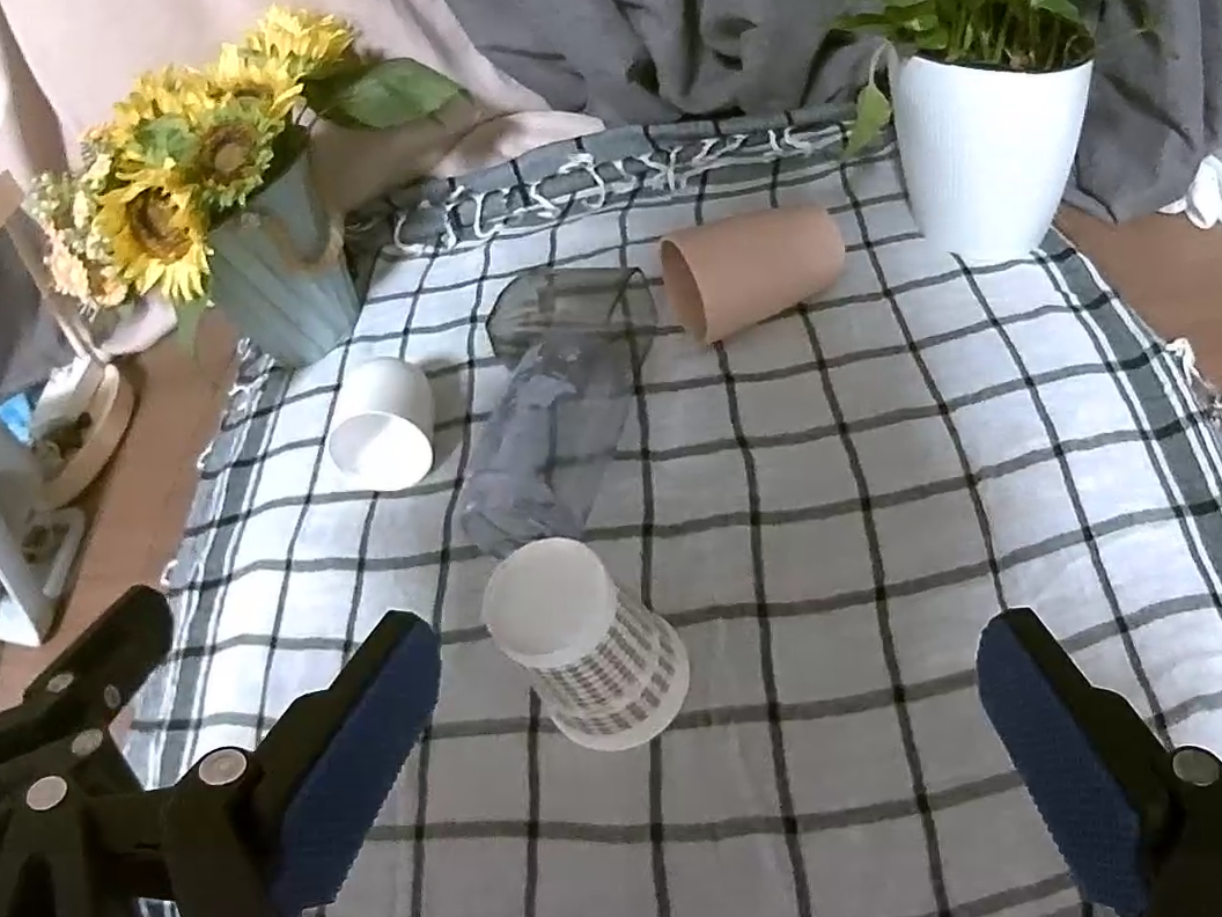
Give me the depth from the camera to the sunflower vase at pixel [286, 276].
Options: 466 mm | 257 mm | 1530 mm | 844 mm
466 mm

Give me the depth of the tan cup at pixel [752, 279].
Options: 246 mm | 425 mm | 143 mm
425 mm

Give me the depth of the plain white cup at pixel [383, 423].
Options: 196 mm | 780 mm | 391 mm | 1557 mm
391 mm

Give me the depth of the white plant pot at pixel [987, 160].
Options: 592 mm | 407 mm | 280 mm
407 mm

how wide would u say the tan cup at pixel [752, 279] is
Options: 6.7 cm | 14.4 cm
6.7 cm

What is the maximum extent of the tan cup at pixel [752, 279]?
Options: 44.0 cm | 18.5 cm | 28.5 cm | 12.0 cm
12.0 cm

